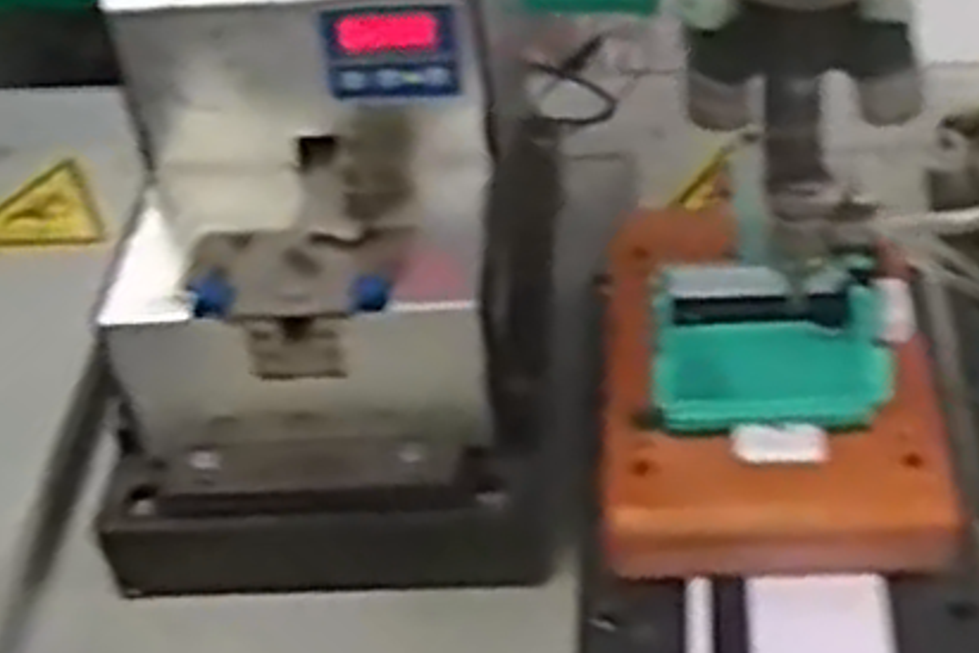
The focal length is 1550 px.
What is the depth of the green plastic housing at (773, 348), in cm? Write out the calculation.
Opposite edges: (652, 356), (892, 354)
True span ≈ 7.4 cm
Span in the image = √((892 - 652)² + (356 - 354)²) = 240 px
Depth = focal length × true span / span in the image = 1550 × 7.4 / 240 = 47.8 cm
